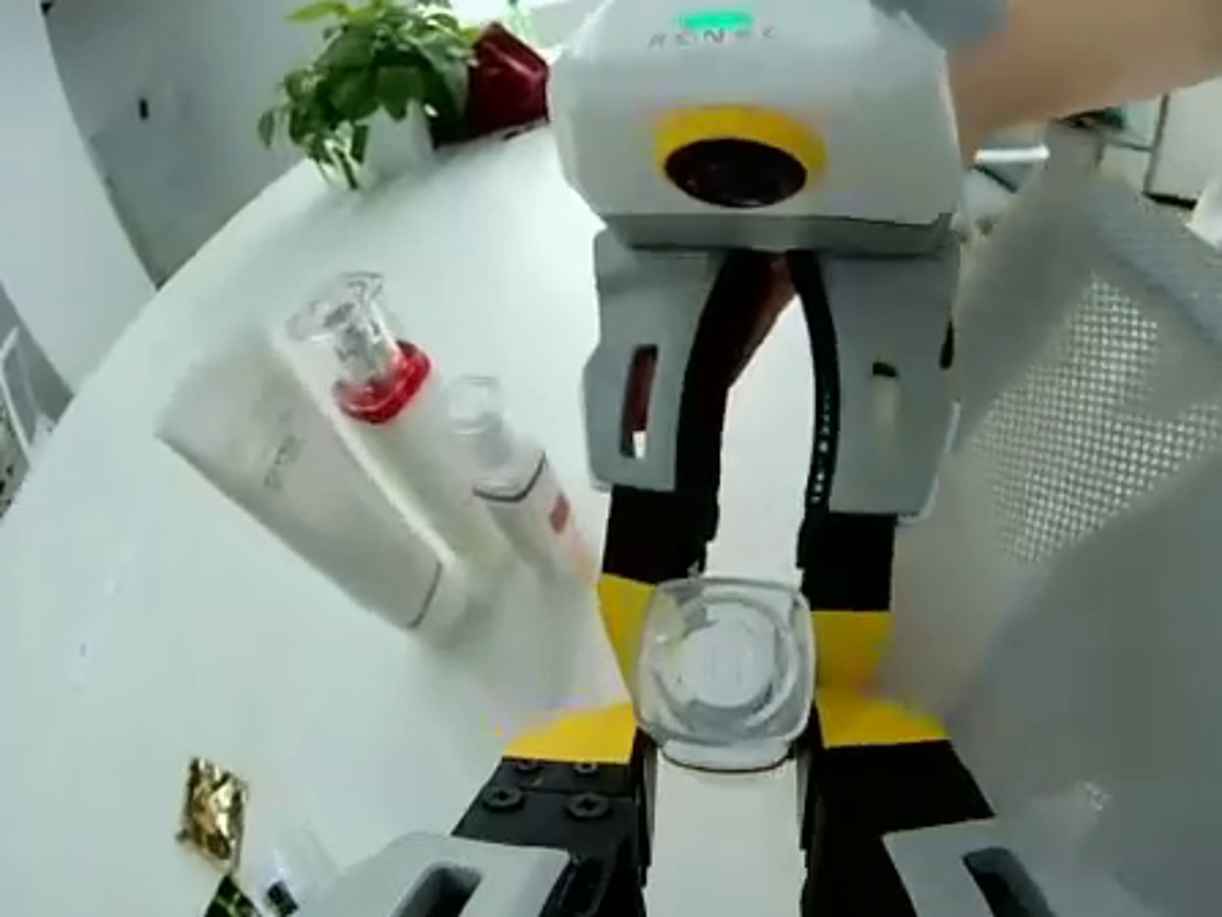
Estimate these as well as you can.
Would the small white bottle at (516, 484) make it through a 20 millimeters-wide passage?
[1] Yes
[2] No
2
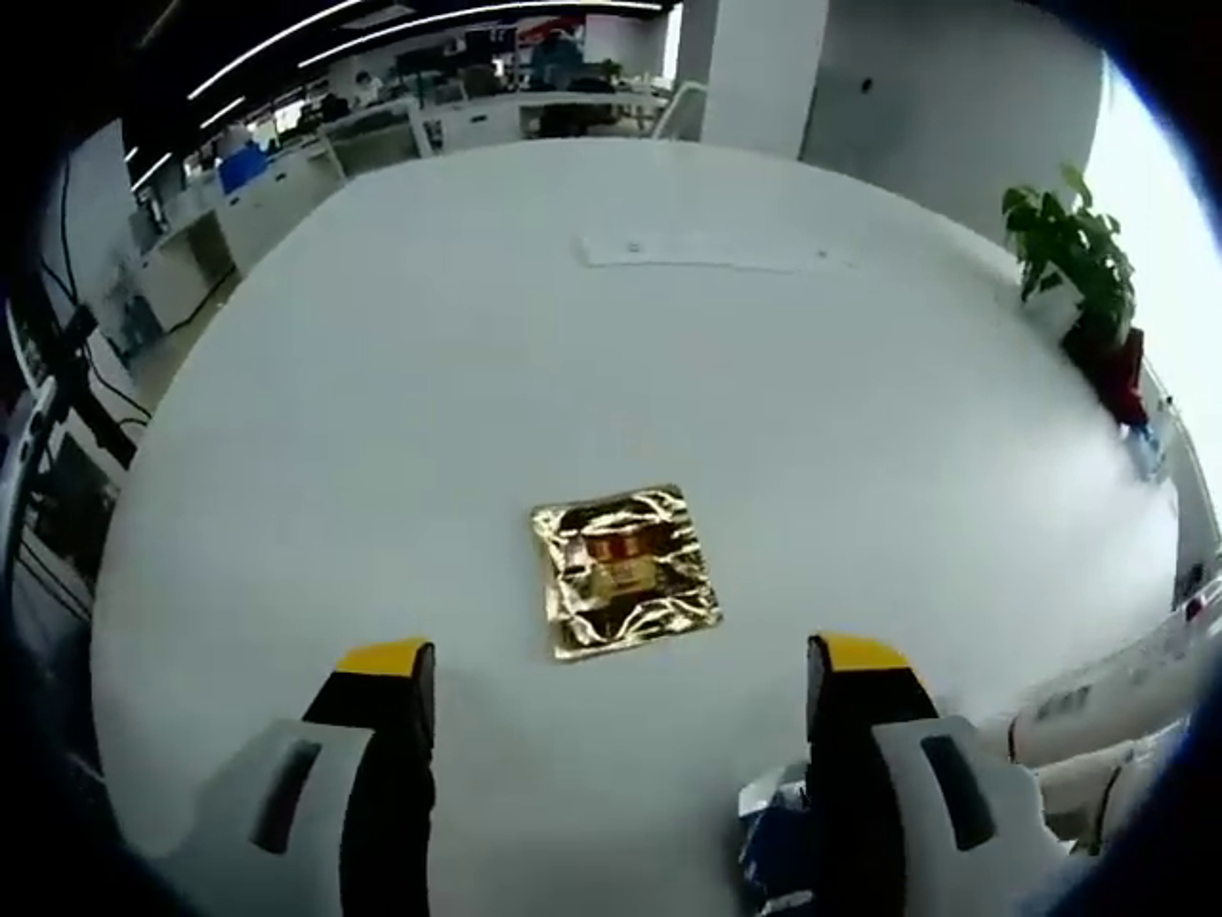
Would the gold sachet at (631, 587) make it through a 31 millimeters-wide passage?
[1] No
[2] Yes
1
